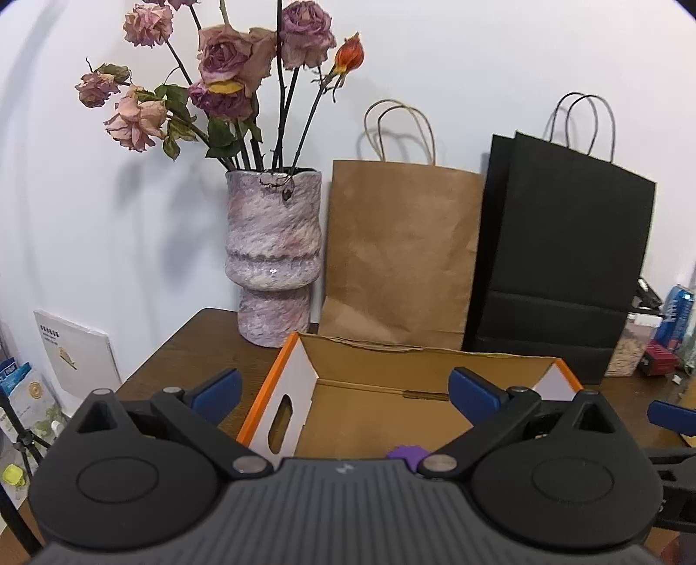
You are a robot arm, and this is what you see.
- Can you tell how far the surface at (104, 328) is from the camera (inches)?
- About 25.5 inches
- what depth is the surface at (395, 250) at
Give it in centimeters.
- About 41.7 centimeters
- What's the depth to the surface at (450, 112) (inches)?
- About 15.6 inches
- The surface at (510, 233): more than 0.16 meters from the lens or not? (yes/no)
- Yes
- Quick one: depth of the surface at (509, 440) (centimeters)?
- About 7.2 centimeters
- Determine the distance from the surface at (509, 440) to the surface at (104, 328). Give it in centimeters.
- About 87.1 centimeters
